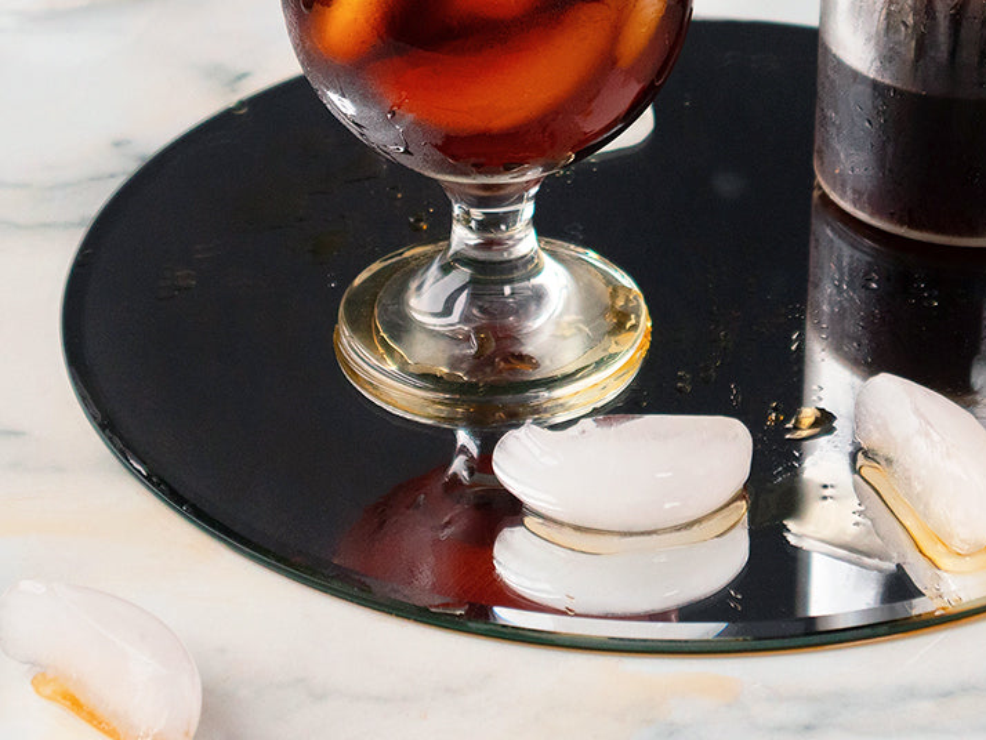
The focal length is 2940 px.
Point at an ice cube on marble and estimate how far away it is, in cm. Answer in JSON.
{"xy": [626, 470], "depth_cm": 62.6}
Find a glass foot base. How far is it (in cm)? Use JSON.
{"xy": [493, 338], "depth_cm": 68.3}
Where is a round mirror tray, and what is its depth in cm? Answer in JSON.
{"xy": [725, 345], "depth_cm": 68.8}
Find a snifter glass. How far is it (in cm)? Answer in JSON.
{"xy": [486, 29], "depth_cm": 63.2}
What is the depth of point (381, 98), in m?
0.645
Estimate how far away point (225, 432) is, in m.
0.651
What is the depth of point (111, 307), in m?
0.695
